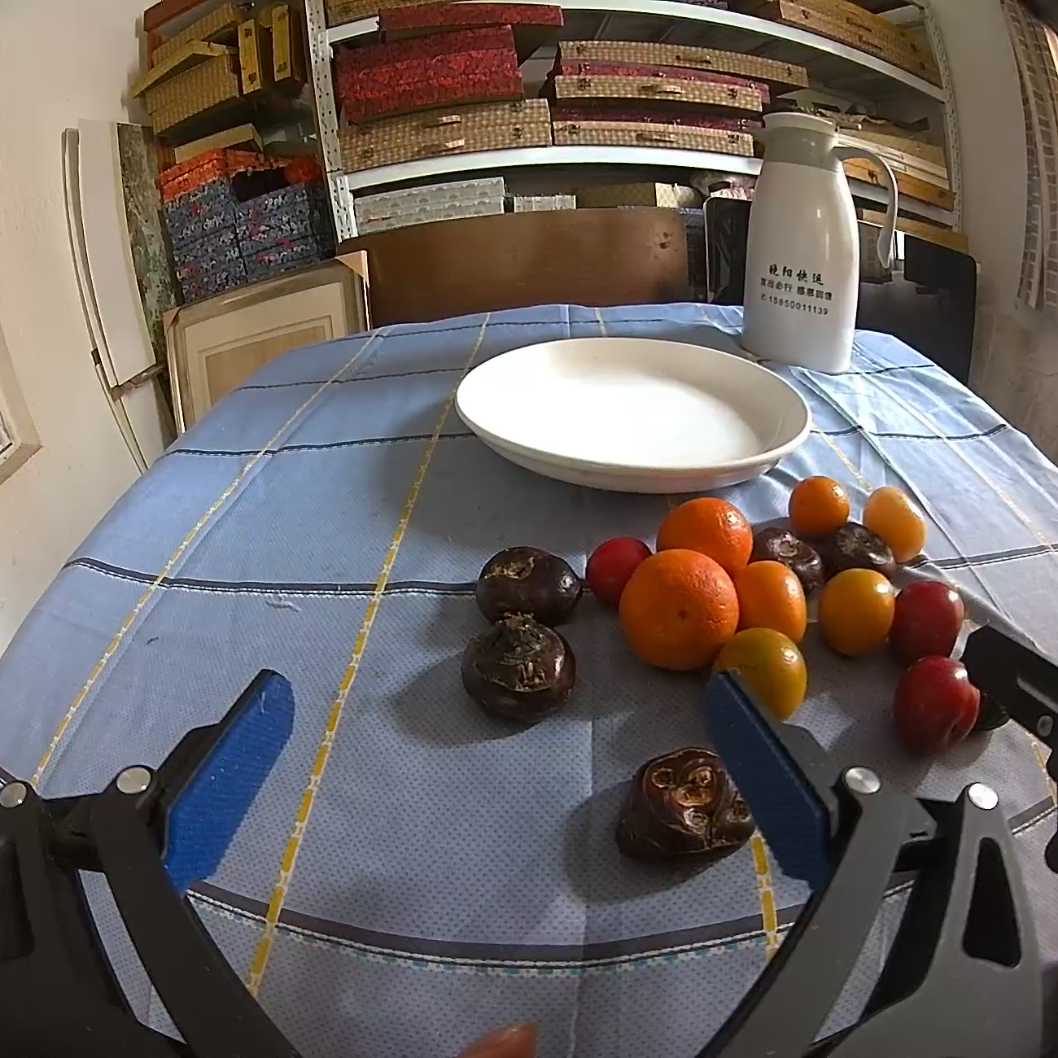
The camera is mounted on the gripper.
Q: Seen from the camera, which is farther off, the big orange @ <678, 608> or the plate?
A: plate
Q: Length of the straight line joining the plate @ <601, 413> and the big orange @ <678, 608> (inches)? No need to be exact. Just the number.
A: 9
Q: The jug @ <800, 266> and the chestnut @ <520, 670>: distance (inches)? No need to be exact. Just the number.
A: 20
Q: Across, is the chestnut @ <520, 670> bigger than 0.7 inches? Answer yes or no.
A: yes
